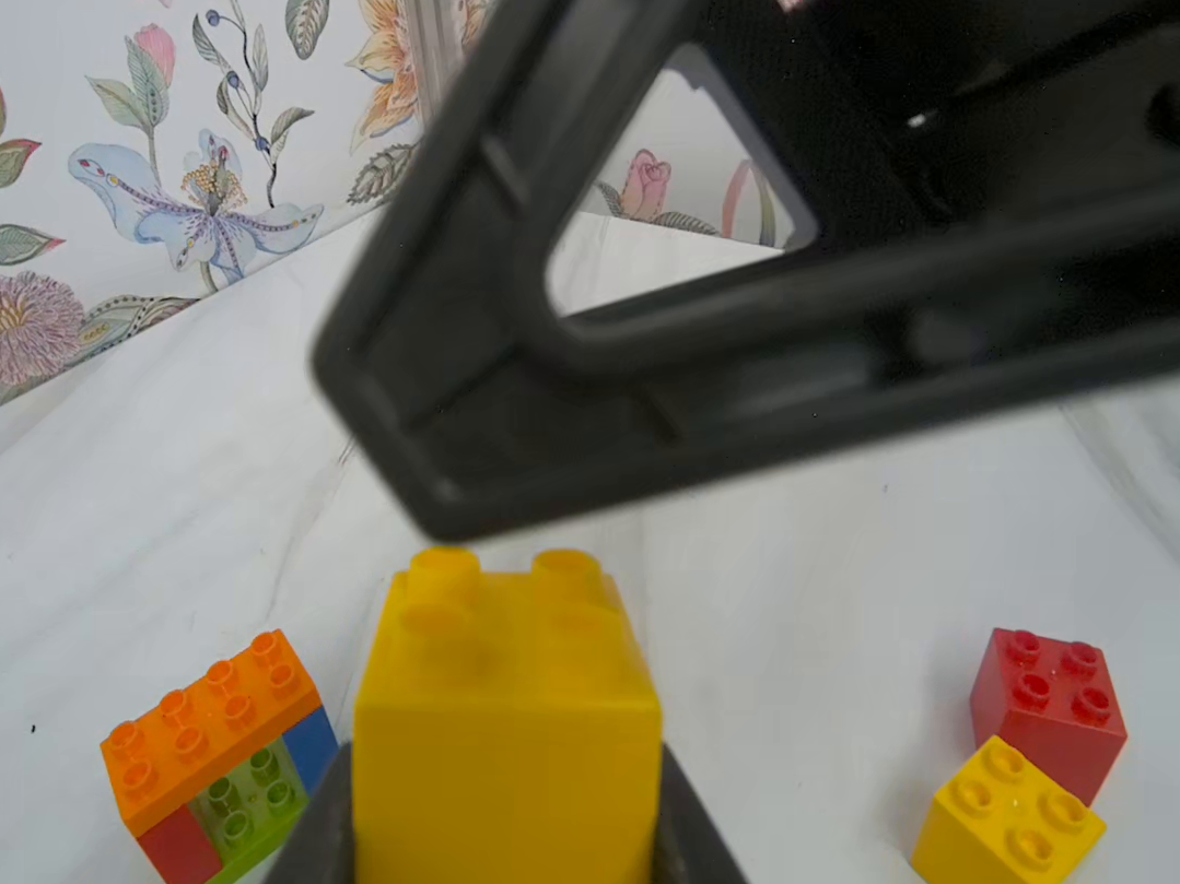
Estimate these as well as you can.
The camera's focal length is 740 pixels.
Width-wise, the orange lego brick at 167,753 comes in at 30 mm.
